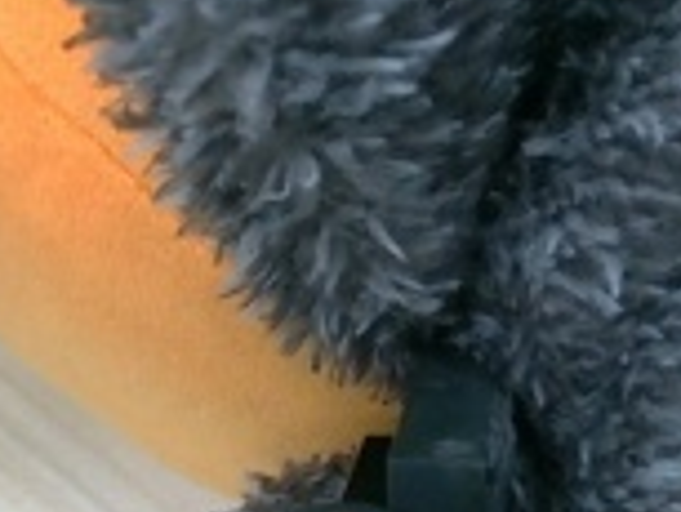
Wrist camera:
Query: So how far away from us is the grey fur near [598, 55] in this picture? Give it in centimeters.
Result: ~7.8 centimetres.
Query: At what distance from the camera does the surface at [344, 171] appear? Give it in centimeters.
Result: ~7.9 centimetres.
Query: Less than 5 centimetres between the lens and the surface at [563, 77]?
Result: No.
